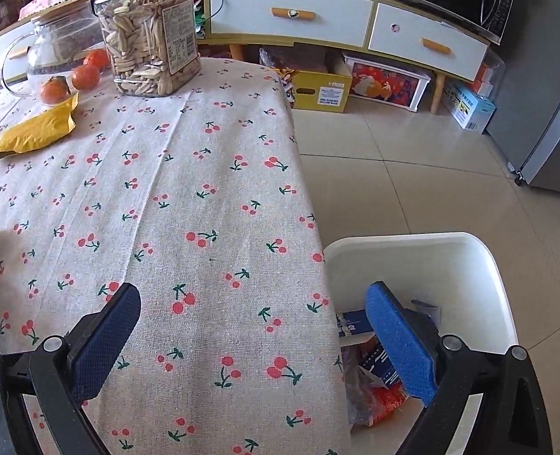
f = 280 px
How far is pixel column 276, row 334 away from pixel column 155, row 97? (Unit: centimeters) 26.2 centimeters.
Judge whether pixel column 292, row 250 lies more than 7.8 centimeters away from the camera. Yes.
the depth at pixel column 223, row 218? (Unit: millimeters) 182 millimeters.
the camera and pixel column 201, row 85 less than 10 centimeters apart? No.
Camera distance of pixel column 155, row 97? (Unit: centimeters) 25.5 centimeters.
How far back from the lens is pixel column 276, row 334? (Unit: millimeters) 145 millimeters.
